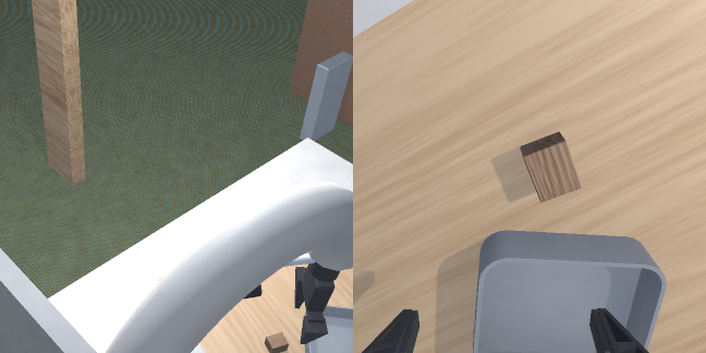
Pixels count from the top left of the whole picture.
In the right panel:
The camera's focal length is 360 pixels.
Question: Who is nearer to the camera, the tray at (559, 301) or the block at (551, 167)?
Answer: The block is nearer the lens.

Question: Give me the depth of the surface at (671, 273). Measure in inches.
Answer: Roughly 10.8in from the viewpoint.

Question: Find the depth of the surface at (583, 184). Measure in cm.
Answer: About 23.9cm.

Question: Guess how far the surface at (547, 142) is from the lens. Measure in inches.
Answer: I'd estimate 8.3in.

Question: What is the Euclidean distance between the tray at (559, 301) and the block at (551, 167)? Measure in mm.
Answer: approx 115mm

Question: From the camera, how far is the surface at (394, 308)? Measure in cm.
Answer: Estimated at 26.2cm.

